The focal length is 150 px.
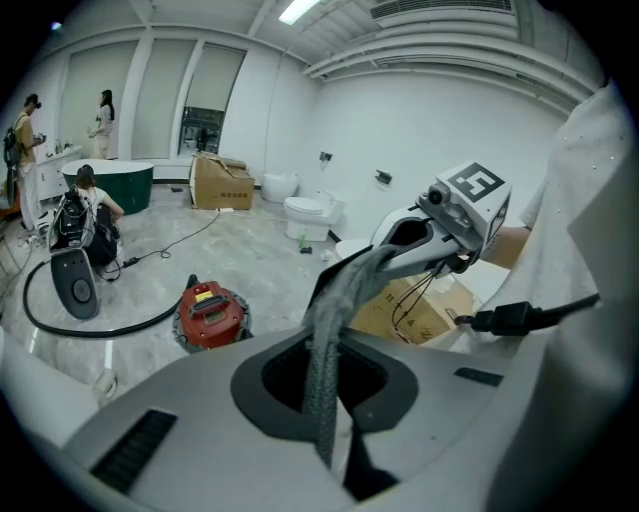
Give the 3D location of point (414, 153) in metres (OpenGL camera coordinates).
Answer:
(1.011, 1.046, -1.248)

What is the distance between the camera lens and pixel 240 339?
457 millimetres

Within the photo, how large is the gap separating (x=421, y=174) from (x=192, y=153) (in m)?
3.50

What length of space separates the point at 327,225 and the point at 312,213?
1.161 feet

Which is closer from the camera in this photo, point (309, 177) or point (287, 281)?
point (287, 281)

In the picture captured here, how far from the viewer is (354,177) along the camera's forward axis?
6.102 feet

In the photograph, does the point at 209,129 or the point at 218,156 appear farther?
the point at 209,129

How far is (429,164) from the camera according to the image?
116.2 cm

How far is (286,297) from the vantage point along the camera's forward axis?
3.758 ft

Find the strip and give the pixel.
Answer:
(334, 321)

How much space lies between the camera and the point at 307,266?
60.96 inches

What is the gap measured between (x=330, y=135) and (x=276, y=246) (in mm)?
2008

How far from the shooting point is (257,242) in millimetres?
1555

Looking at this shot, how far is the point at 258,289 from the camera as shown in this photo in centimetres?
110.4

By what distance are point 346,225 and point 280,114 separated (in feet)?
8.07

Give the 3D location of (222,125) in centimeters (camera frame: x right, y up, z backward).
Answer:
(-164.7, 219.8, -185.5)

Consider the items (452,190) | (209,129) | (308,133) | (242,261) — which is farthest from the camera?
(308,133)

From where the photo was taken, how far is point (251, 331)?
828mm
